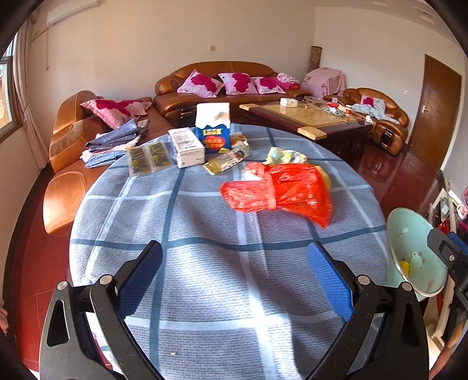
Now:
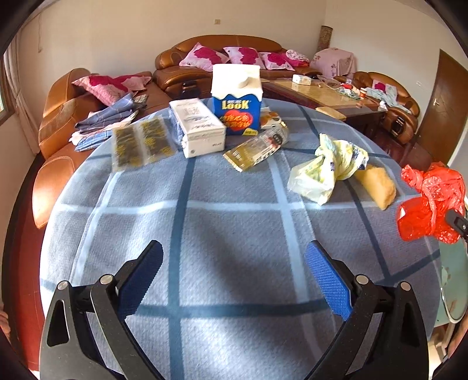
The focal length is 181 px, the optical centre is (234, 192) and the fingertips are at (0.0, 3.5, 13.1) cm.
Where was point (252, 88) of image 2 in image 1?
[223, 120]
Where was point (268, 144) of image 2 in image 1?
[233, 158]
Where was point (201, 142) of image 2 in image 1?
[188, 157]
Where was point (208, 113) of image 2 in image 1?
[194, 138]
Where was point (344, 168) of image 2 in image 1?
[282, 168]
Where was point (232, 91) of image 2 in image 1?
[209, 122]
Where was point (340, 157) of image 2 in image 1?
[280, 161]
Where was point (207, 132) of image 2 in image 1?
[192, 151]
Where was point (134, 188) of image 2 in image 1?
[145, 185]
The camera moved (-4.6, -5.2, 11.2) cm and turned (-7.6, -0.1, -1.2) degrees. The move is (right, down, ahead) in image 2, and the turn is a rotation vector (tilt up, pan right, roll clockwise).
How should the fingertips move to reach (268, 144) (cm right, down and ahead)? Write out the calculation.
Match in image 1: (233, 158)
Lens distortion: small
Without the rotation = (233, 158) rotated by (7.6, 0.1, 1.2) degrees = (234, 132)
Parallax in x = 234 − 268 = -34 px
Pixels from centre = 234 − 234 = 0 px
Depth = (focal length × move right − pixels from centre × move ahead) / parallax = (181 × (-4.6) − 0 × 11.2) / (-34) = (-832.6 − 0) / (-34) = -832.6 / (-34) = 24.5 cm
Right of the camera ≈ 4.8 cm
Down from the camera ≈ -6.6 cm
From the fingertips = (right, down, depth) − fingertips = (4.8, -6.6, 24.5) − (0.0, 3.5, 13.1) = (4.8, -10.1, 11.4) cm
Between the fingers? no
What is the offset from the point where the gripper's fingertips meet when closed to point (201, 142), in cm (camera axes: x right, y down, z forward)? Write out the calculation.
Match in image 1: (188, 157)
Lens distortion: too large to triangulate
Depth by eye ≈ 22.2 cm
Right of the camera ≈ -4.2 cm
Down from the camera ≈ -6.3 cm
From the fingertips = (right, down, depth) − fingertips = (-4.2, -6.3, 22.2) − (0.0, 3.5, 13.1) = (-4.2, -9.8, 9.1) cm
Between the fingers? no
